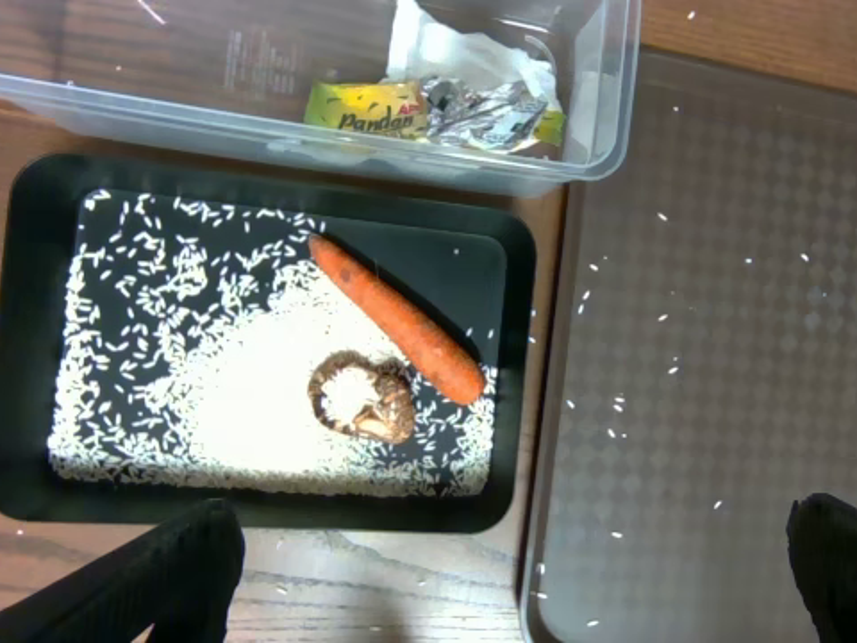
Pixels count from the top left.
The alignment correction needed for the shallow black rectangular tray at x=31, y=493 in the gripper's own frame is 26.7 centimeters left and 15.2 centimeters down.
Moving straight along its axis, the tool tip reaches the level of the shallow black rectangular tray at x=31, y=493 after 17.0 centimeters.
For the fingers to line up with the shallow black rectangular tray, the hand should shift 26.7 centimeters left.
